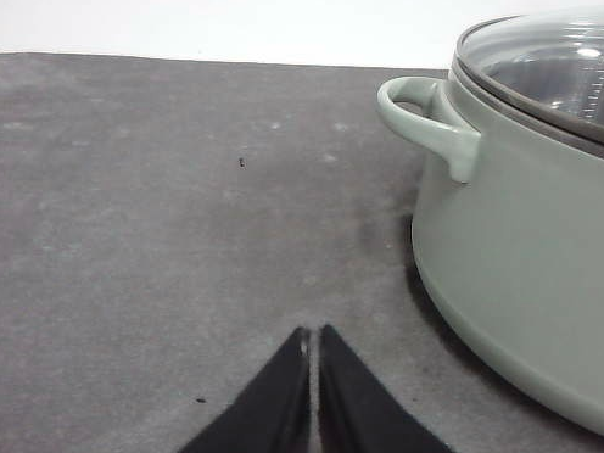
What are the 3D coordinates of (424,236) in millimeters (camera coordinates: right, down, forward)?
(66, 6, 296)

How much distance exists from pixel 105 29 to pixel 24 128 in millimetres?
233

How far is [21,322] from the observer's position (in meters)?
0.303

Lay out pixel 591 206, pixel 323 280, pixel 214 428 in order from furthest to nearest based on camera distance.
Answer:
pixel 323 280 → pixel 591 206 → pixel 214 428

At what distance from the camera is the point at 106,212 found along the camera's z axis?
39.8 cm

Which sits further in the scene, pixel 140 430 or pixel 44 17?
pixel 44 17

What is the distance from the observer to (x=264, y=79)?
0.665 meters

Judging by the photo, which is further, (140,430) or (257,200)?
(257,200)

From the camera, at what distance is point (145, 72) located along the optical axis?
66.7cm

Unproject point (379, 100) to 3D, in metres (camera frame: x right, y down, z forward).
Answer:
(0.037, -0.060, 0.259)

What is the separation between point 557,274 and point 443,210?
0.217 feet

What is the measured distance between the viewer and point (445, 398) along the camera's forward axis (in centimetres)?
26.9

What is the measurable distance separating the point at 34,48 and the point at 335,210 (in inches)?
19.77

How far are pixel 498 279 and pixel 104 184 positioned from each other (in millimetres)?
310

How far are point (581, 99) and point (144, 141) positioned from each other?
0.355 metres

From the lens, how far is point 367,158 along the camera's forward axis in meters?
0.490

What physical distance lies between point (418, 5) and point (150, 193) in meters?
0.441

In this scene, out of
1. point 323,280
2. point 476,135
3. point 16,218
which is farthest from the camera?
point 16,218

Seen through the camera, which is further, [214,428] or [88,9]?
[88,9]

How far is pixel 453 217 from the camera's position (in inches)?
10.19

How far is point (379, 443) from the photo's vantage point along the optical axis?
0.082 meters

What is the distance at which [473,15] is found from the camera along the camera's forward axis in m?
0.686

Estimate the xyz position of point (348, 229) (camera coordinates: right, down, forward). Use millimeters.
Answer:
(33, 2, 393)
